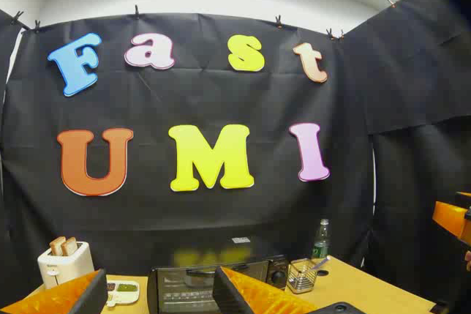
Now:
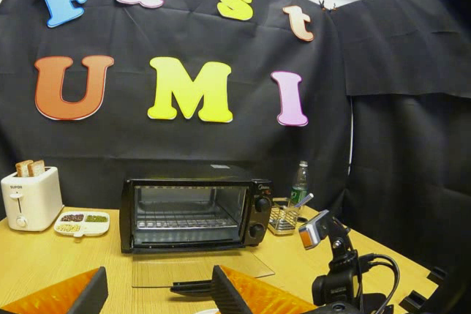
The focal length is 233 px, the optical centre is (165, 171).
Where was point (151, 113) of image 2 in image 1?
[174, 186]
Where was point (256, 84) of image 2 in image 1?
[275, 142]
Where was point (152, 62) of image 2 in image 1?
[171, 132]
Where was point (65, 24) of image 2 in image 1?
[81, 93]
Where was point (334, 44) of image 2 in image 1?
[348, 79]
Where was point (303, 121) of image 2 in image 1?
[324, 173]
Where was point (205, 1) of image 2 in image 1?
[215, 55]
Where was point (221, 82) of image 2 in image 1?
[241, 145]
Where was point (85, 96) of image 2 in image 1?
[109, 172]
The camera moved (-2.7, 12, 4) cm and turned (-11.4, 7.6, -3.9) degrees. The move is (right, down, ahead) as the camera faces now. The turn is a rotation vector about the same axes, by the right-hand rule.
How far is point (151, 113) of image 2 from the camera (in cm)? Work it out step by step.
Match in image 1: (174, 186)
Lens distortion: too large to triangulate
Estimated depth ≈ 84.4 cm
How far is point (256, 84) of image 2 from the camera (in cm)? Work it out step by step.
Match in image 1: (275, 142)
Lens distortion: too large to triangulate
Estimated depth ≈ 87.0 cm
